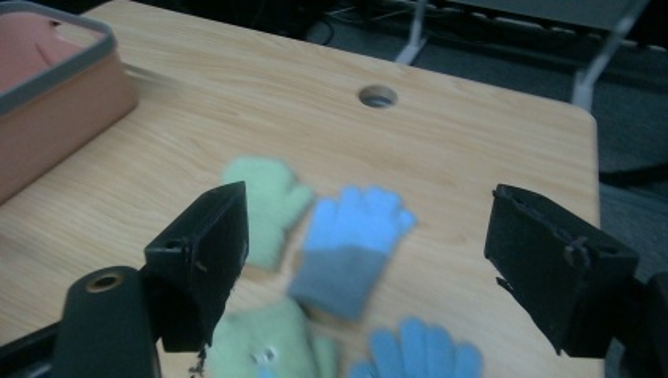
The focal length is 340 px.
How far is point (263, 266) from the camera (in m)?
0.281
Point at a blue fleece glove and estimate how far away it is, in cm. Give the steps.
Pixel: (359, 224)
Edges: (307, 233), (386, 261)
Size in the image = sqrt((386 - 307)^2 + (261 - 233)^2) = 84 px
Physical size ≈ 7.0 cm
Depth = focal length * physical size / size in the image = 340 * 7.0 / 84 = 28.3 cm
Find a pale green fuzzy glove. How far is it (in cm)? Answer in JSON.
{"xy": [279, 197], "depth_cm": 30.4}
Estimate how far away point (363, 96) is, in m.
0.428
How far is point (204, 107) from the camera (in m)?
0.414
